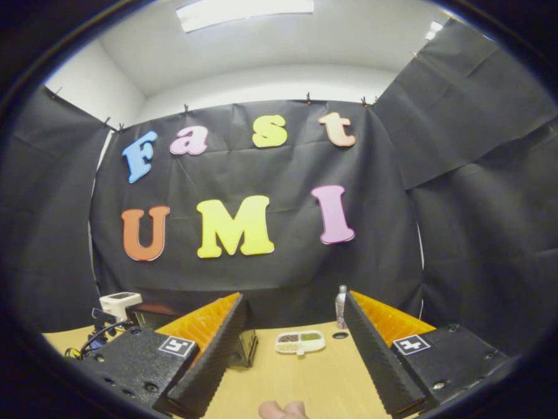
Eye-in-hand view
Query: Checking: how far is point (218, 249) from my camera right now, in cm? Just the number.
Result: 86.3
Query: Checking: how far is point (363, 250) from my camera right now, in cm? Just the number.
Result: 85.8
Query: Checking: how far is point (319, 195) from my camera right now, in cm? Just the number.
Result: 92.5
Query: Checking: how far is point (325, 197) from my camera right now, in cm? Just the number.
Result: 92.2
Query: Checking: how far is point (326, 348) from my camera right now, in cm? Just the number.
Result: 46.1
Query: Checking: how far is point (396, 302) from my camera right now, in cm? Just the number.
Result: 76.5
